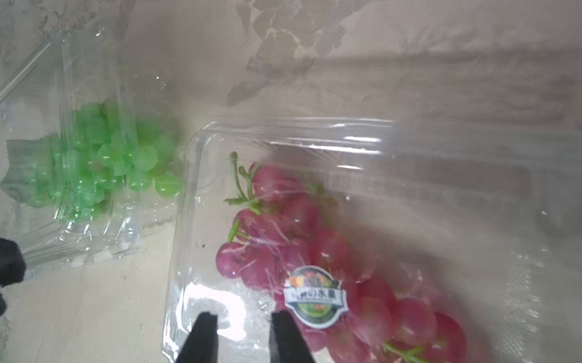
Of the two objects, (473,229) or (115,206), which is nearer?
(473,229)

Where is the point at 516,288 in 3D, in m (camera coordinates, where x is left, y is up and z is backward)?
(-0.098, -0.044, -0.162)

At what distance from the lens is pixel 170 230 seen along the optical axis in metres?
0.253

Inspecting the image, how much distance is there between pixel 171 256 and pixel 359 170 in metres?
0.162

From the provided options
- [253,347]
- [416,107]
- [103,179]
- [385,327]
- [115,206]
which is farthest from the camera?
[115,206]

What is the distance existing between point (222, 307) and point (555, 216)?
0.192 metres

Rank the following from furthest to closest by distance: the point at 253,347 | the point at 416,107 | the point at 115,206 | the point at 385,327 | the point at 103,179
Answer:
1. the point at 115,206
2. the point at 103,179
3. the point at 253,347
4. the point at 416,107
5. the point at 385,327

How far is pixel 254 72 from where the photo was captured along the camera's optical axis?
0.221m

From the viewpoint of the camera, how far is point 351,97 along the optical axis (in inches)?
7.61

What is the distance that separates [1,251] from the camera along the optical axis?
107 millimetres

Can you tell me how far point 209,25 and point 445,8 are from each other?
6.42 inches

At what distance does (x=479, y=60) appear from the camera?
6.60 inches

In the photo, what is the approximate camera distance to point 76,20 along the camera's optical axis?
32.5cm

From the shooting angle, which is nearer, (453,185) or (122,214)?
(453,185)

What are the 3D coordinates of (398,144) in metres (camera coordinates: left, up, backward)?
(-0.057, 0.020, -0.183)

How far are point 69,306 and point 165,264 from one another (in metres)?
0.157

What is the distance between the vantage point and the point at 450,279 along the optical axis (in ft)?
0.566

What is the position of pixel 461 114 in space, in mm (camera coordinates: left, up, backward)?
(-83, 32, -171)

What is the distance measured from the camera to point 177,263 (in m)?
0.249

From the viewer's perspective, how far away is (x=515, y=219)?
0.533ft

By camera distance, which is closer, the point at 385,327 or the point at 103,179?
the point at 385,327

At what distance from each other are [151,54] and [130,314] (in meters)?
0.221
